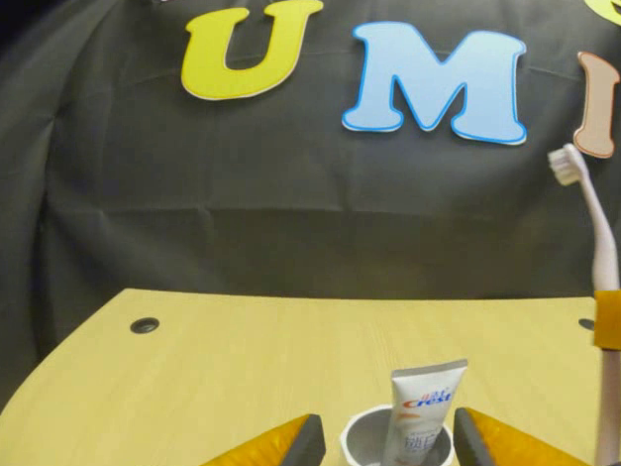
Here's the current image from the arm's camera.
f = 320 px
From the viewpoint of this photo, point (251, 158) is 663 millimeters away.
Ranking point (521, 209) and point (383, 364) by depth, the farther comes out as point (521, 209).
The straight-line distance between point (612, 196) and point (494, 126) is 348 millimeters.
